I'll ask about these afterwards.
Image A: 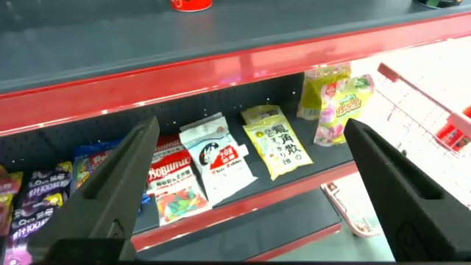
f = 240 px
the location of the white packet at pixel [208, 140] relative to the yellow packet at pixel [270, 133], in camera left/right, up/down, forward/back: 7.0 in left, 0.9 in down and 1.9 in back
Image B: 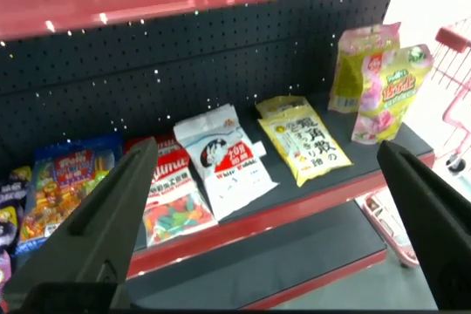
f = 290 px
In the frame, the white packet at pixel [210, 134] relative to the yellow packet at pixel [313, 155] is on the left.
